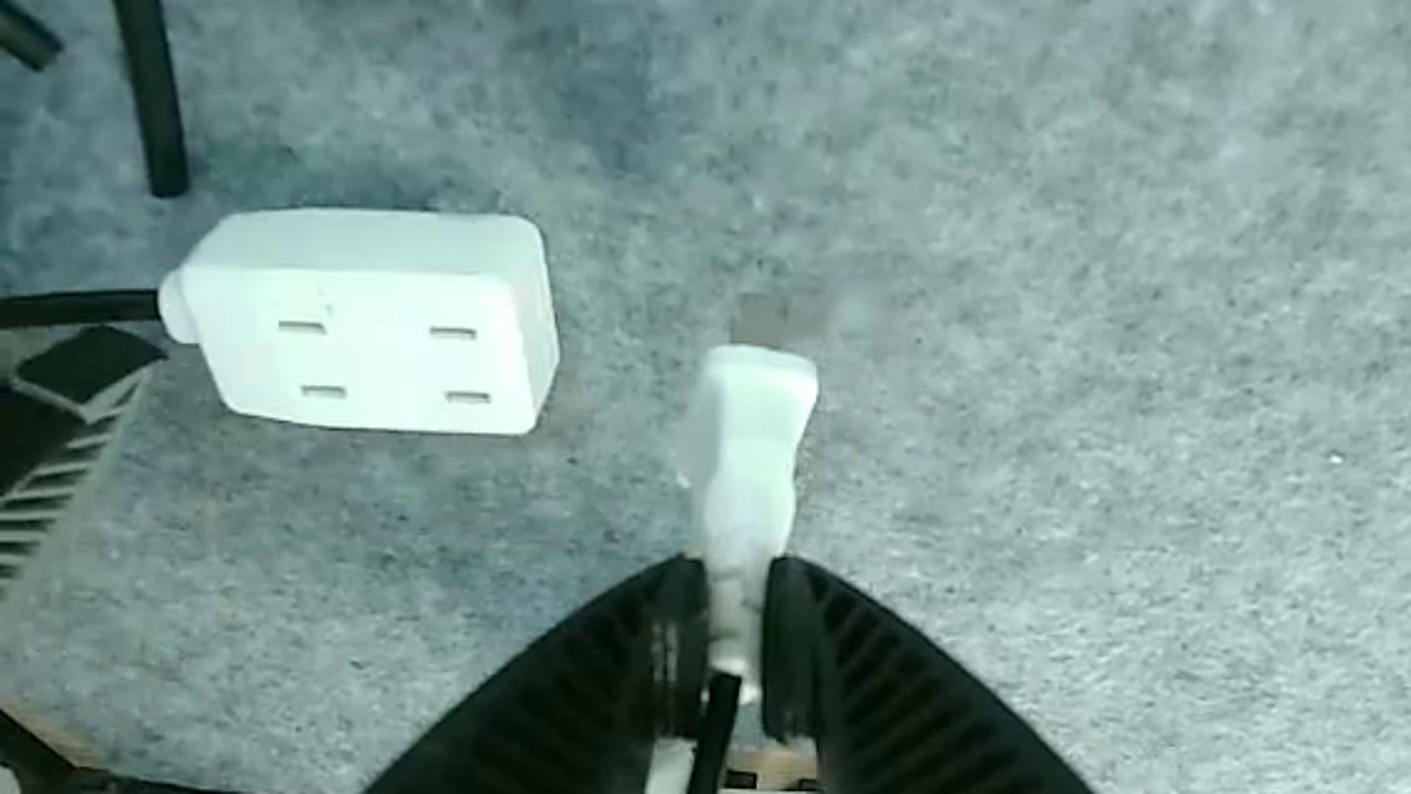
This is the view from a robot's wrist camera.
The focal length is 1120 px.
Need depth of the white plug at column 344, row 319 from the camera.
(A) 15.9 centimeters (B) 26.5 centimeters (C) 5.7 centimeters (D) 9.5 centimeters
(A)

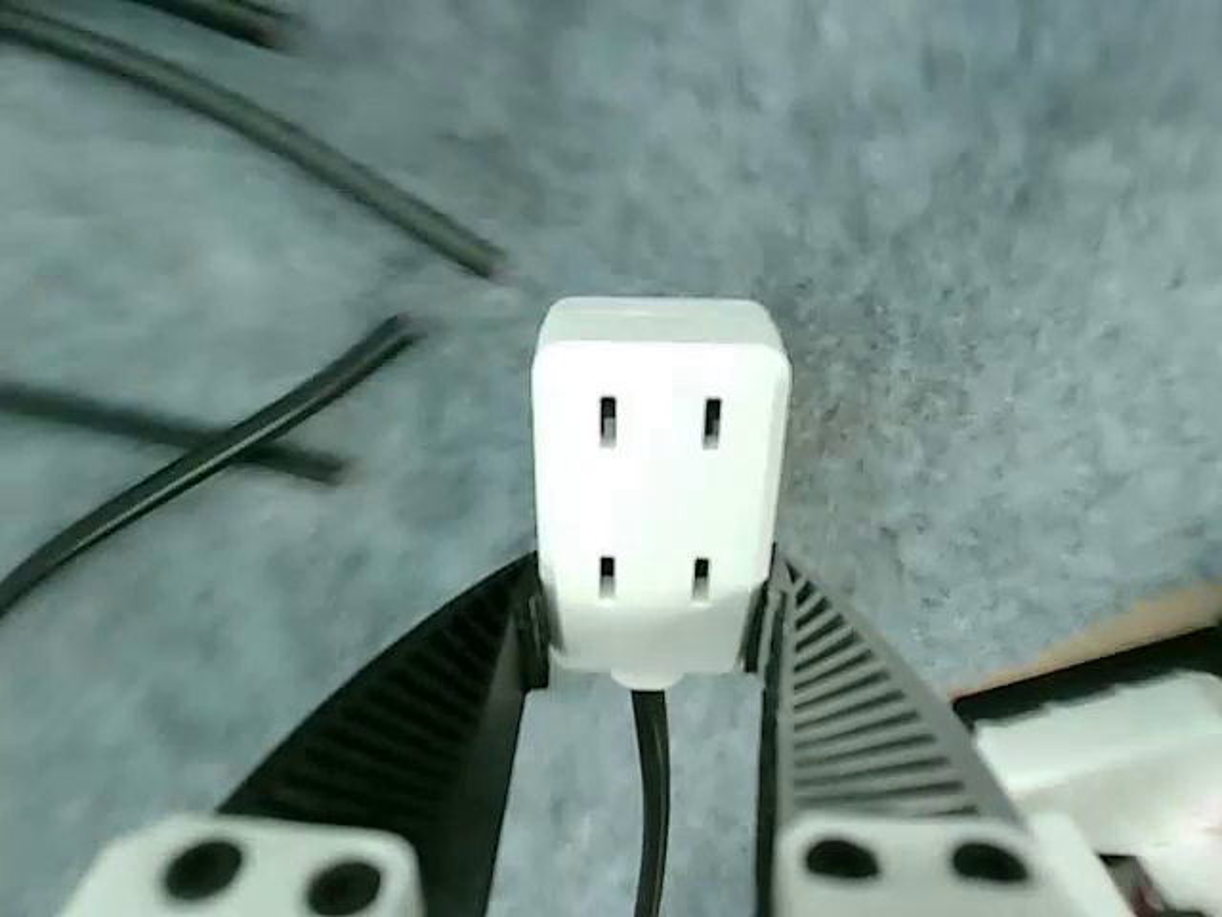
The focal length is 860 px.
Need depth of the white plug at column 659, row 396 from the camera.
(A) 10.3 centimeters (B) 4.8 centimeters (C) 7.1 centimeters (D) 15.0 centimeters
(A)

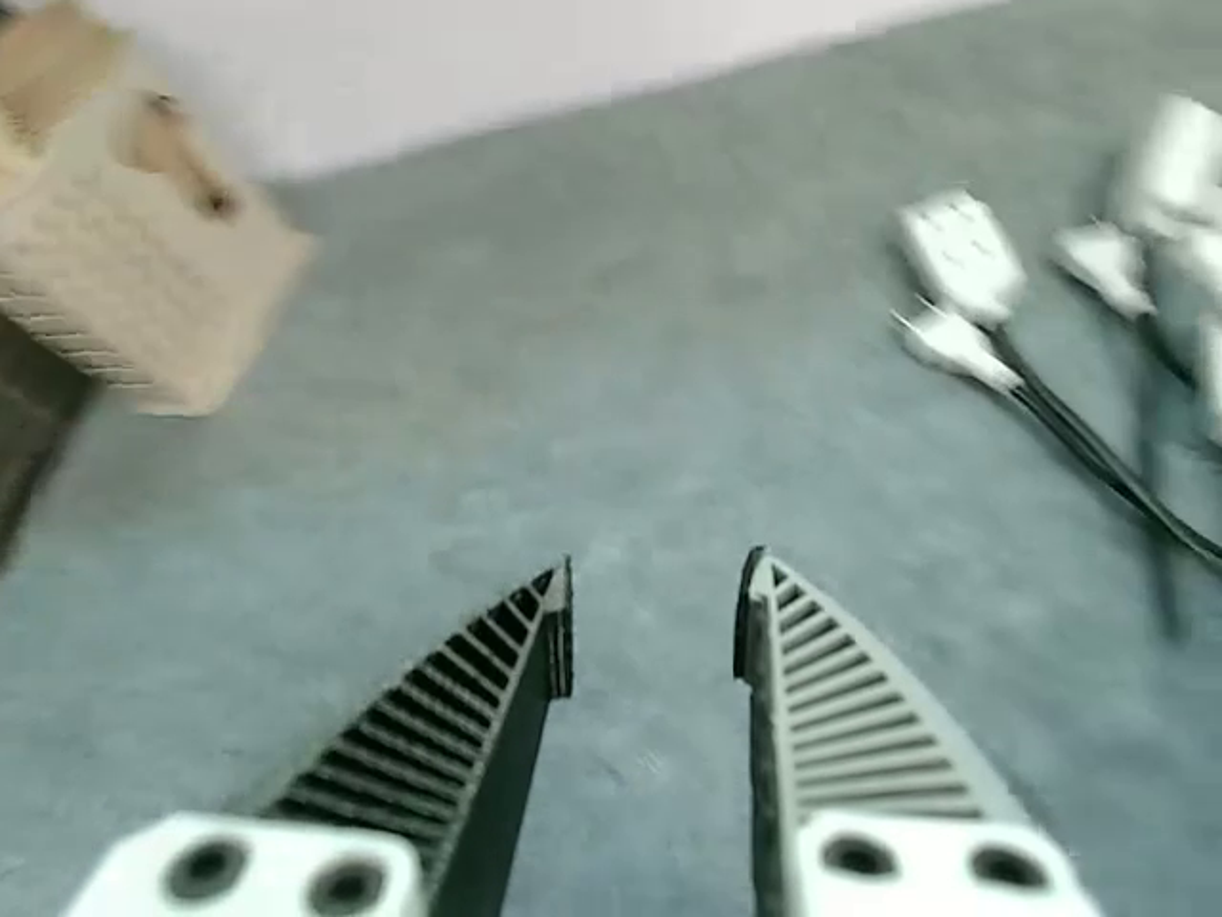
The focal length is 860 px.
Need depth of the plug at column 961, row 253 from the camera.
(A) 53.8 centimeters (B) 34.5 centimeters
(B)

